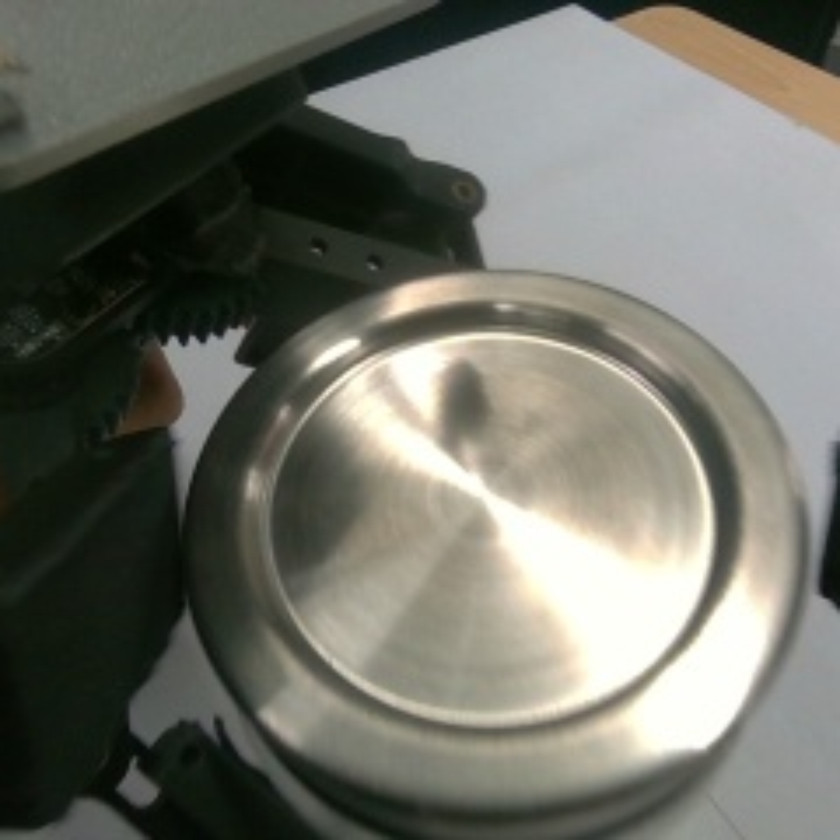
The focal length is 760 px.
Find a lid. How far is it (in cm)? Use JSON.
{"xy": [393, 453], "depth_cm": 9.2}
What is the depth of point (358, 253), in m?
0.131
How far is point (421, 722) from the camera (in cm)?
7.1
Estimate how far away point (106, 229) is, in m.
0.085
